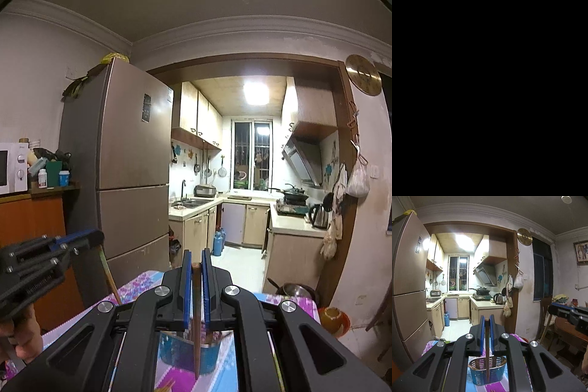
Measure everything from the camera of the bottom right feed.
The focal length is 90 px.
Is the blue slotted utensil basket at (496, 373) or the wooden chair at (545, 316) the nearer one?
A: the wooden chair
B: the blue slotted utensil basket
B
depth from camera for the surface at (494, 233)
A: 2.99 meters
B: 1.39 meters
B
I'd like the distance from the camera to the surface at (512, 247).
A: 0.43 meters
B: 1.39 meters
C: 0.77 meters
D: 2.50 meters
B
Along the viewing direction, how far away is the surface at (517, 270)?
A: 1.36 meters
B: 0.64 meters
A
